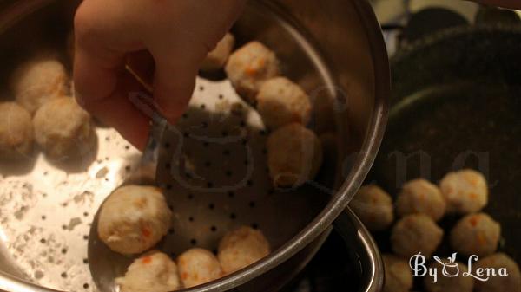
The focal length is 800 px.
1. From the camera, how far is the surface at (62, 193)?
About 0.433 m
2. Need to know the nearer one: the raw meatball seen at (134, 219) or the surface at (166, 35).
The surface at (166, 35)
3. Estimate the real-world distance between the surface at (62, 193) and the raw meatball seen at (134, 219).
About 0.055 m
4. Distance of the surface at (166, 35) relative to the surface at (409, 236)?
About 0.180 m
